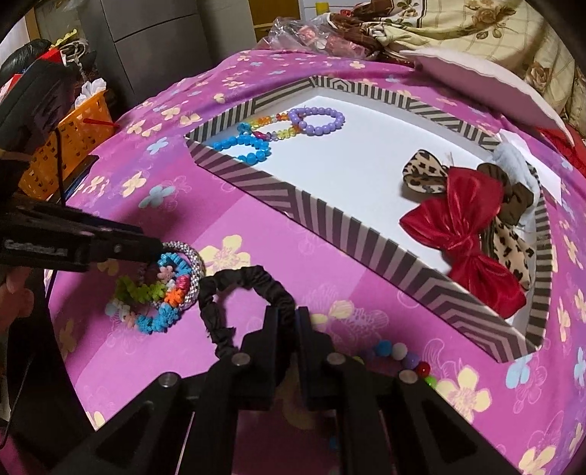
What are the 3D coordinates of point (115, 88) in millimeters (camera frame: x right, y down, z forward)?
(-953, -855, 809)

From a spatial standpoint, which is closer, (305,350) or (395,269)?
(305,350)

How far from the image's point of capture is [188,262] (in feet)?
0.505

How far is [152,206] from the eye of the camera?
0.203m

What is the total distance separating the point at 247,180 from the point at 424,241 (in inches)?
5.41

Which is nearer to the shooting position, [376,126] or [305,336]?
[305,336]

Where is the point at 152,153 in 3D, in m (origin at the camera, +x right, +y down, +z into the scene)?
(-0.200, -0.125, 0.277)

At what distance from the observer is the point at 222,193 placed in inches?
7.88

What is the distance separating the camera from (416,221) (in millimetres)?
150

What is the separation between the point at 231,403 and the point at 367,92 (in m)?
0.348

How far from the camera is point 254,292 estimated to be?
14.0cm

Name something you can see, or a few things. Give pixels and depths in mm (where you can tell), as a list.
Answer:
- red bow (461, 229): 127 mm
- striped tray (331, 229): 139 mm
- blue bracelet (241, 147)
- colourful flower-bead bracelet (152, 298)
- rainbow bracelet (272, 128)
- white pillow (481, 84)

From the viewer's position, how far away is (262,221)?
0.575 ft

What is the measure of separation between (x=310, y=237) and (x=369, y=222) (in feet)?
0.146

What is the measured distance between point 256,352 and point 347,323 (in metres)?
0.062

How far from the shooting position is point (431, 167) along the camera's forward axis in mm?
167

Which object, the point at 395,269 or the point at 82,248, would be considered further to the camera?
the point at 395,269

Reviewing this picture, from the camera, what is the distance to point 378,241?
115 mm
